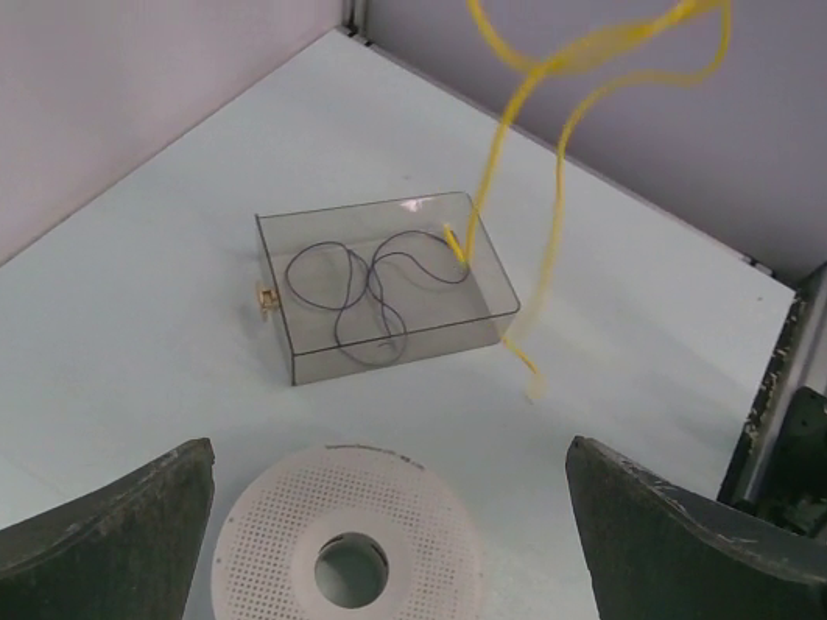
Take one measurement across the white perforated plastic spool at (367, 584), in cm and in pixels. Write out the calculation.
Physical span ≈ 19.4 cm
Edge pixels: (212, 584), (480, 584)
Span in pixels = 480 - 212 = 268 px
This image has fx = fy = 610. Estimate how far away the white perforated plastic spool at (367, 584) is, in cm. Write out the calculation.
Depth = focal length * physical span / span in pixels = 610 * 19.4 / 268 = 44.2 cm
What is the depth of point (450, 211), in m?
0.693
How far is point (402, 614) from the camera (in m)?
0.435
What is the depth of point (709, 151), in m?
0.750
